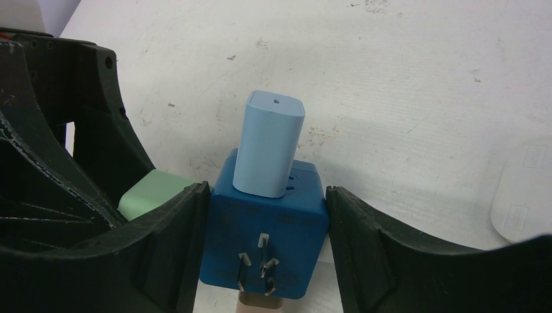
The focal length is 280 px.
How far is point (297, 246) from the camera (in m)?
0.138
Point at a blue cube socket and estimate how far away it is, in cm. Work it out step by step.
Pixel: (265, 236)
Opposite edges: (208, 214), (324, 235)
Size in pixels = √((324 − 208)² + (235 − 214)²) = 118 px
True size ≈ 5.6 cm
Distance = focal length × true size ÷ size in pixels = 280 × 5.6 ÷ 118 = 13.3 cm
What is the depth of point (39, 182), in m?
0.128
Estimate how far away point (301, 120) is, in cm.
11.9
